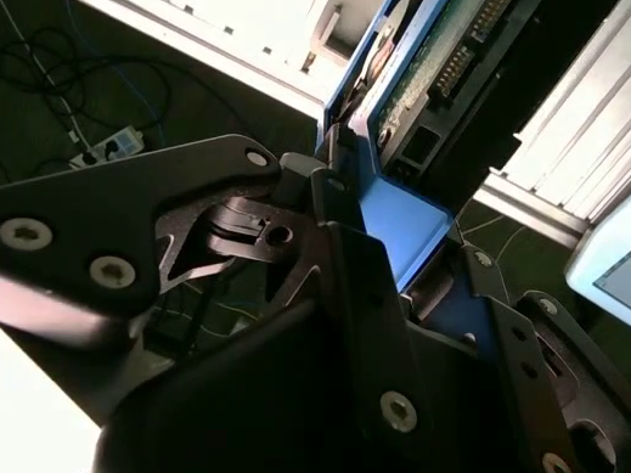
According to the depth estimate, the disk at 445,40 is 12.6 centimetres from the camera.
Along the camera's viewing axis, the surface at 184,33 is 45.0 centimetres out.
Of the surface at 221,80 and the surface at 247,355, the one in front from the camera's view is the surface at 247,355.
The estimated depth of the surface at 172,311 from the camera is 169.0 centimetres.
